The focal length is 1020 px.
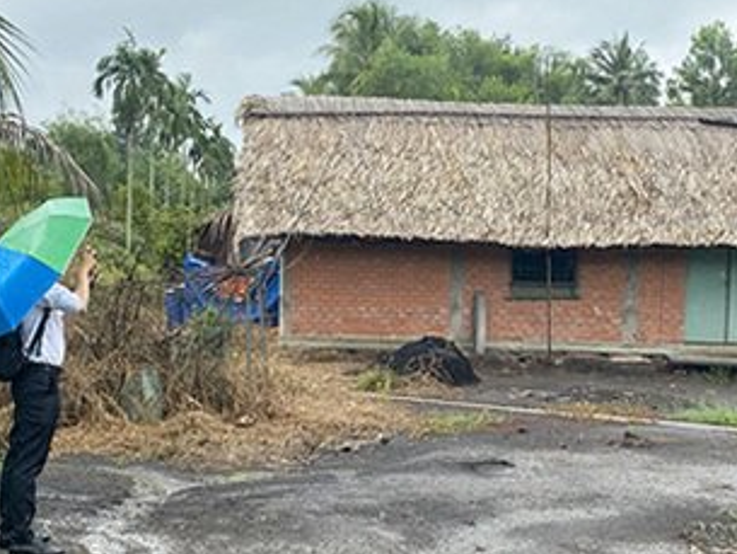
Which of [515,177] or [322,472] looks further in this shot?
[515,177]

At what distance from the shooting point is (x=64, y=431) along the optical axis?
8.73 meters

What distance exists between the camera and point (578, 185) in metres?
17.3

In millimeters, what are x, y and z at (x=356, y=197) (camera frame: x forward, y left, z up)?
(16746, 198, 1316)

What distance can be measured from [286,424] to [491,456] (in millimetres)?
2044

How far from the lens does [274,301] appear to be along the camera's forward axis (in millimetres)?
18366

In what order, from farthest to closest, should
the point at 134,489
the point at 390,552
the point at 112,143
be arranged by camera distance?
the point at 112,143 > the point at 134,489 > the point at 390,552

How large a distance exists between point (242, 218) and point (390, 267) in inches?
100

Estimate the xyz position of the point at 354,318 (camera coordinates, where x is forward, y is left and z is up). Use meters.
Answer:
(16.79, 0.24, -0.67)

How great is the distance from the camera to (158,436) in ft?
28.2

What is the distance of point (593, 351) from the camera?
663 inches

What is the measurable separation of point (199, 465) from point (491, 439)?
2.87 meters

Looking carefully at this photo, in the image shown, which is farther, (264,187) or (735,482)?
(264,187)

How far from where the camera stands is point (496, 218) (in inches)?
653

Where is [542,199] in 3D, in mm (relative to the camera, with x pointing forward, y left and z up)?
(17018, -2922, 1301)

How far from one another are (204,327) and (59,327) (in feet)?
17.0

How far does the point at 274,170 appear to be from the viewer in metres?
17.3

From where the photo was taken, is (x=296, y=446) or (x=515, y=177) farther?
(x=515, y=177)

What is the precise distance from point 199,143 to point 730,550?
112 ft

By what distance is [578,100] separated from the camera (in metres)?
42.6

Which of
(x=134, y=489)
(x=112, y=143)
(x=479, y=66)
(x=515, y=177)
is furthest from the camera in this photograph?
(x=479, y=66)

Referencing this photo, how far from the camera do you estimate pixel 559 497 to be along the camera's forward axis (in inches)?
272

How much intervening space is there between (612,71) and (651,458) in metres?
37.0
